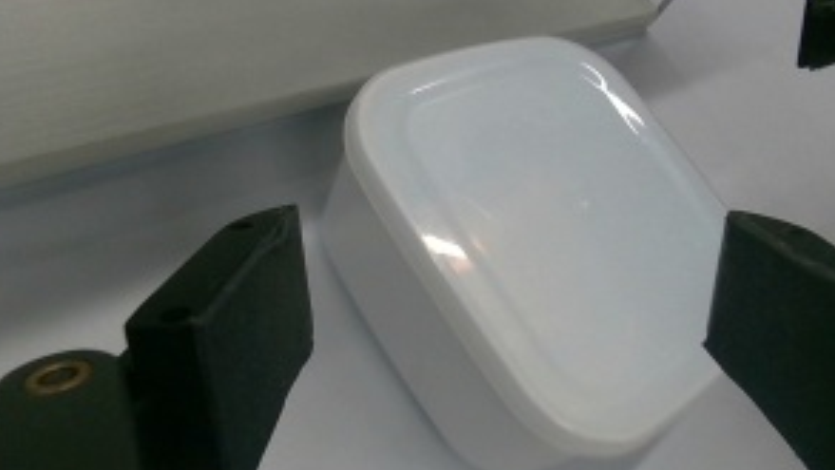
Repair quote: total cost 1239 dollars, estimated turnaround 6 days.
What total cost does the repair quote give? 1239 dollars
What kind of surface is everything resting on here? A smooth, plain white surface
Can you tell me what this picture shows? A white lidded plastic container with rounded corners sits between two dark gripper fingers, with a pale flat-sided object behind it.
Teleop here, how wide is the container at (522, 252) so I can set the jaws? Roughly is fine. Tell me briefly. Close to 5 inches.
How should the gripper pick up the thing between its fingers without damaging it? Grip its sides gently, without squeezing hard
